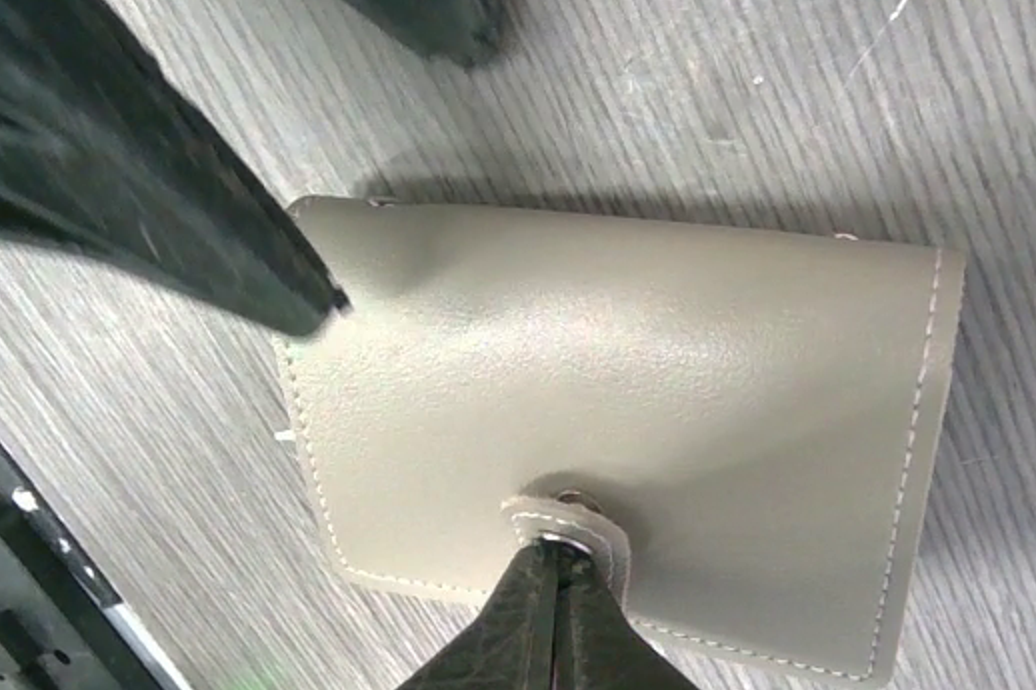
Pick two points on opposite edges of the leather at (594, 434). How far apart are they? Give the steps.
Real size ≈ 10.4 cm
Edges: (290, 403), (931, 470)
Apparent size = sqrt((931 - 290)^2 + (470 - 403)^2) = 644 px
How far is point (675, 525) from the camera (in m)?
0.13
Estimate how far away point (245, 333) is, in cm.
18.1
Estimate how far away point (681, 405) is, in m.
0.12
